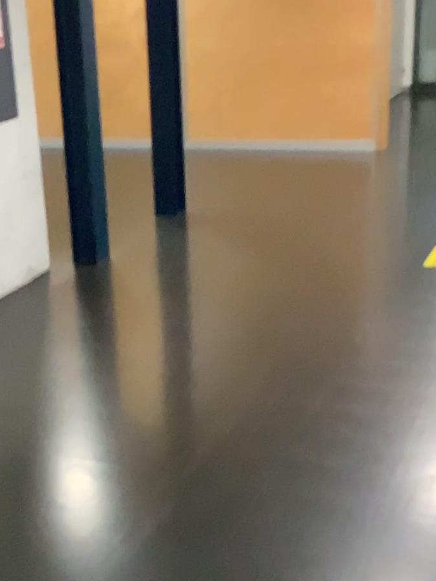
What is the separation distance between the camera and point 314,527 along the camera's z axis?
282 cm

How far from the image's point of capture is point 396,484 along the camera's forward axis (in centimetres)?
306

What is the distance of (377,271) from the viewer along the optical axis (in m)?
5.03

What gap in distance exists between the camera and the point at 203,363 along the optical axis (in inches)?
158

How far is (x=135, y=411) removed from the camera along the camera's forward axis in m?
3.60

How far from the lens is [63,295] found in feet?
16.0

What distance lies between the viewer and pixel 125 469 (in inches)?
125

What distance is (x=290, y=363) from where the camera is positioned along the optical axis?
3.98 m

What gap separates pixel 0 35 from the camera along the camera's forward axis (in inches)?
189
